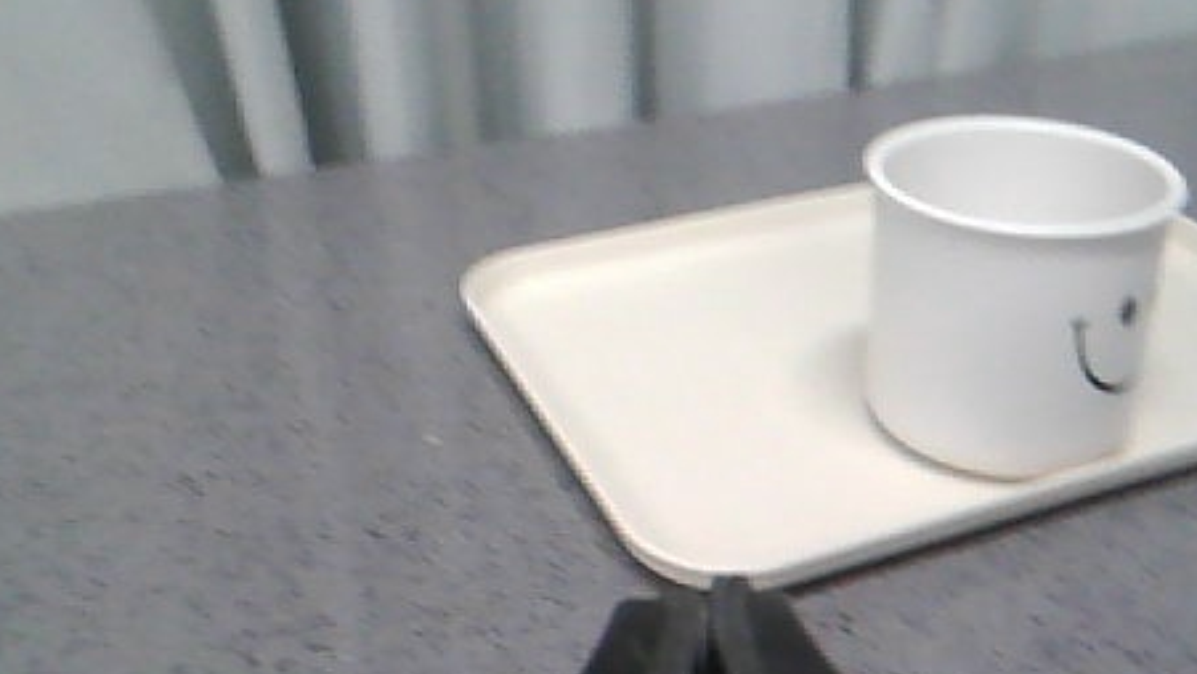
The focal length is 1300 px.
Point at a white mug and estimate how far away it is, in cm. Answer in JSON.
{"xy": [1012, 343], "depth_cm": 37.9}
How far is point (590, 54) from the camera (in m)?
0.68
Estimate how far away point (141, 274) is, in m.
0.54
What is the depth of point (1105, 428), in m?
0.40
